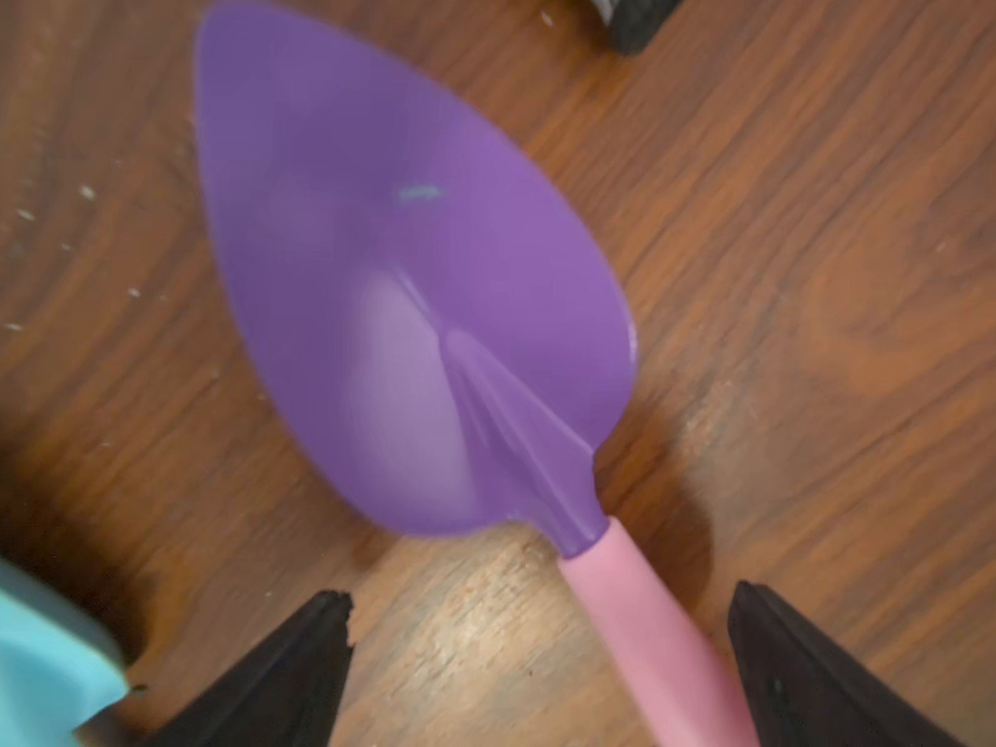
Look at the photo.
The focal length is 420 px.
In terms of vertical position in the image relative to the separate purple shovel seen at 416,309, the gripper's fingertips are further down.
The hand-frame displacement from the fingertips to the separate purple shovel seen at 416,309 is 3 cm left, 6 cm up and 3 cm forward.
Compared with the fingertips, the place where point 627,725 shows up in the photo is lower.
